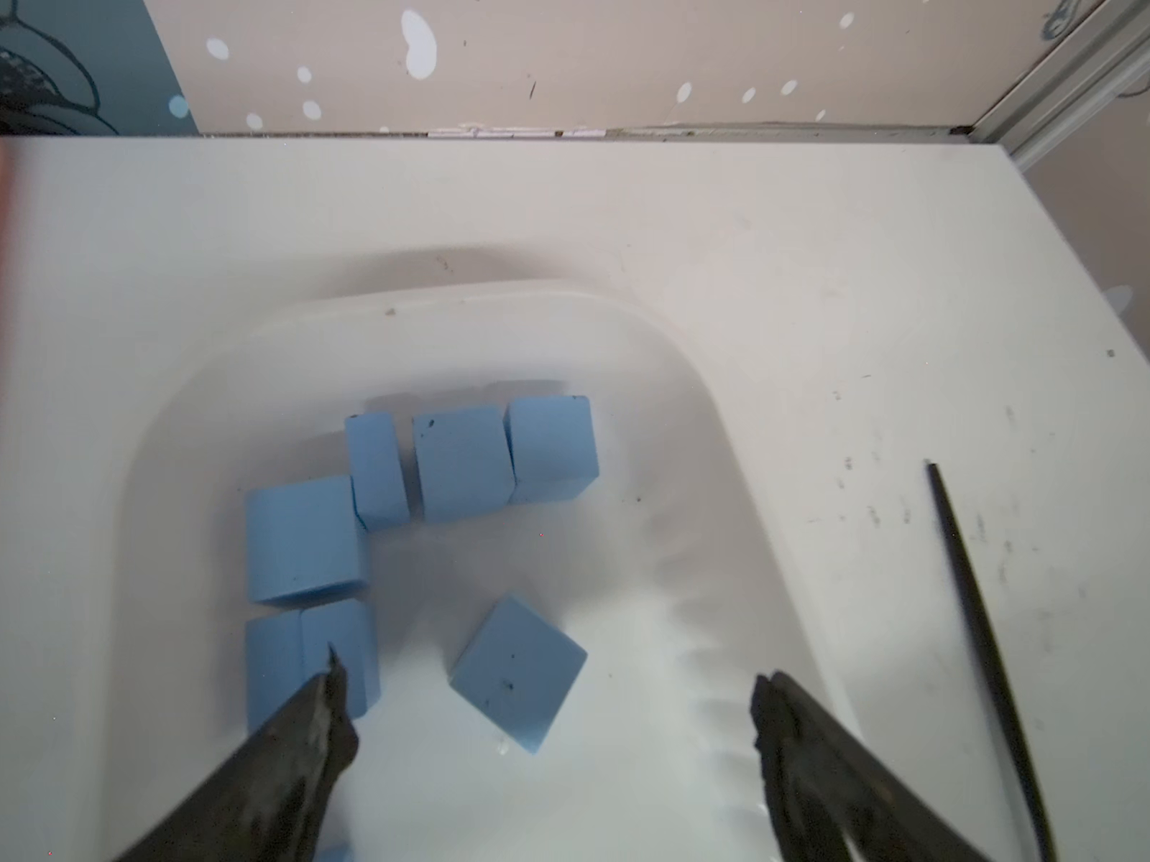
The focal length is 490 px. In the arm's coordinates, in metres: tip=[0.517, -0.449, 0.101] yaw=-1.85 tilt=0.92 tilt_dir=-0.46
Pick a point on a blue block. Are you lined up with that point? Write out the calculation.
Blue block: at (517, 669)
Where the gripper would land, going straight down: (506, 684)
Error right in the picture ~ 0.004 m
Error up in the picture ~ 0.003 m
Picture right, in the arm's axes = (cos(yaw), sin(yaw)) = (cos(-1.85), sin(-1.85)) = (-0.276, -0.961)
Picture up, in the arm's axes = (-sin(yaw), cos(yaw)) = (0.961, -0.276)
Move = error right * picture right + error up * picture up = 0.004 * (-0.276, -0.961) + 0.003 * (0.961, -0.276) = (0.002, -0.005) m
New position = tip + move = (0.517, -0.449) + (0.002, -0.005) = (0.519, -0.454) m
Distance to move = sqrt(0.002**2 + (-0.005)**2) = 0.005 m
Lined up (within 0.02 m)? 0.005 < 0.02, so yes
